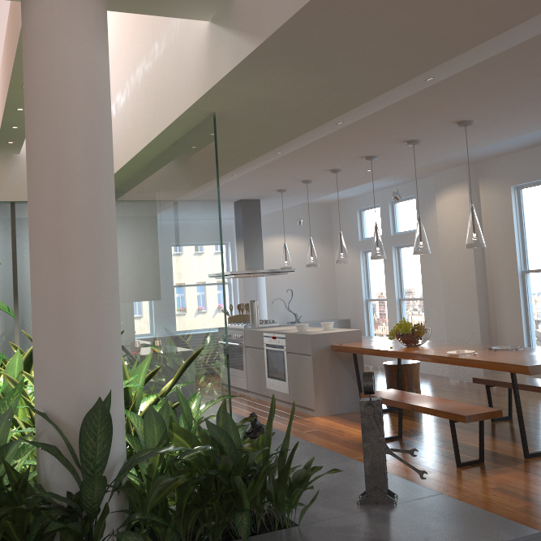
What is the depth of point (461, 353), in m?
5.771
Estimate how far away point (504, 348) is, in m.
5.911
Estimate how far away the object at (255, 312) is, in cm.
915.4
